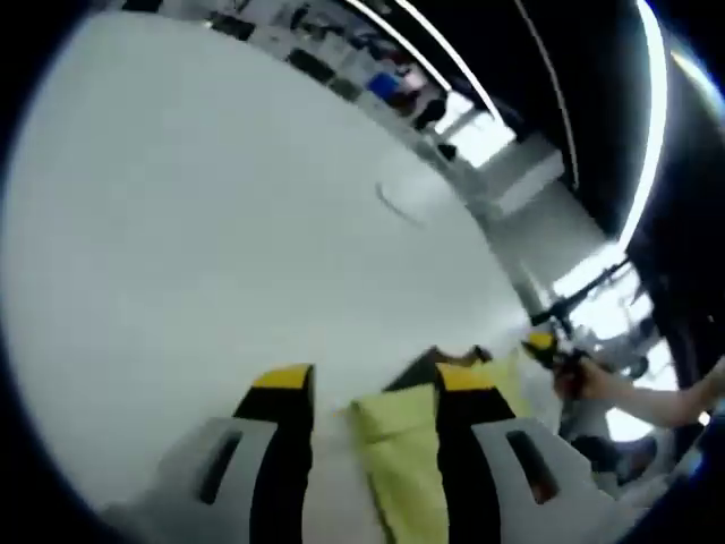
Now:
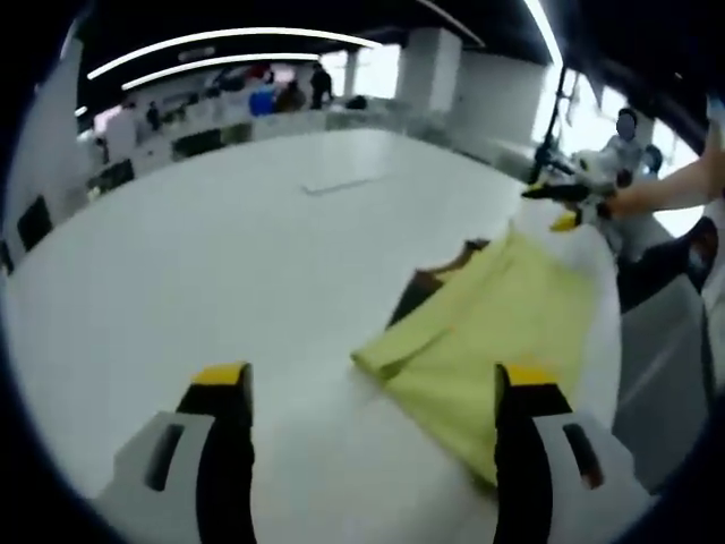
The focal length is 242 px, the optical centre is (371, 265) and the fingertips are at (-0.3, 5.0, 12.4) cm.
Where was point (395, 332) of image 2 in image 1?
[388, 400]
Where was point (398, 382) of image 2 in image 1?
[377, 451]
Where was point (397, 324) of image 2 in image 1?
[392, 393]
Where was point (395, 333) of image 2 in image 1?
[388, 401]
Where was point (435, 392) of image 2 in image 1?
[406, 475]
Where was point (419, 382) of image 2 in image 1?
[396, 460]
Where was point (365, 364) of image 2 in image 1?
[359, 417]
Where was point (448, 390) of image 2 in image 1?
[416, 478]
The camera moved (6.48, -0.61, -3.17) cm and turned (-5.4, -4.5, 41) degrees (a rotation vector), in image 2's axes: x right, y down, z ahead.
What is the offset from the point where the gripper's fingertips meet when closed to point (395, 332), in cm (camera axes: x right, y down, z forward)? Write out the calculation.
Same point in image 1: (388, 400)
Lens distortion: too large to triangulate
Depth ≈ 20.4 cm
Right of the camera ≈ 2.1 cm
Down from the camera ≈ 5.9 cm
From the fingertips = (right, down, depth) − fingertips = (2.1, 5.9, 20.4) − (-0.3, 5.0, 12.4) = (2.4, 0.9, 8.0) cm
Would closing now pinch that exact spot? no
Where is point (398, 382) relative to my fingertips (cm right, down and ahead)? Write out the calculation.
Same point in image 1: (377, 451)
Lens distortion: too large to triangulate
Depth ≈ 16.4 cm
Right of the camera ≈ 2.0 cm
Down from the camera ≈ 8.7 cm
From the fingertips = (right, down, depth) − fingertips = (2.0, 8.7, 16.4) − (-0.3, 5.0, 12.4) = (2.3, 3.7, 4.0) cm
Would closing now pinch that exact spot? no
